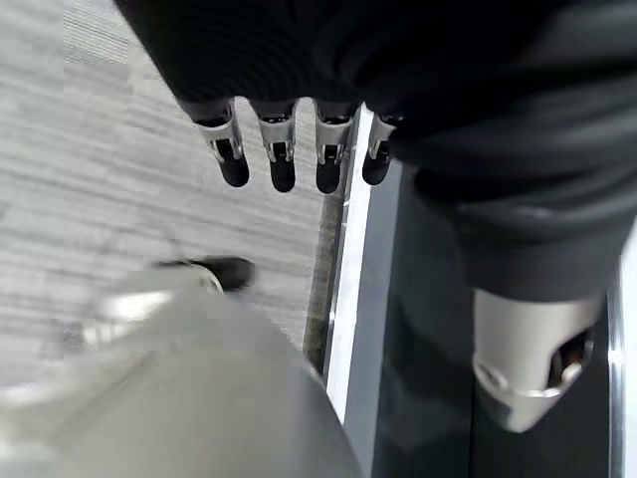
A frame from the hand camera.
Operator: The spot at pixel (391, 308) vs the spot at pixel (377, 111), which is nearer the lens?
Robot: the spot at pixel (377, 111)
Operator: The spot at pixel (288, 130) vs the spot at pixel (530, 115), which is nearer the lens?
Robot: the spot at pixel (530, 115)
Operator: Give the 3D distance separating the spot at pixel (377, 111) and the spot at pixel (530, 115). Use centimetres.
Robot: 3.0 cm
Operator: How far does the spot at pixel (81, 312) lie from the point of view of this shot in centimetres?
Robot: 52.3 cm
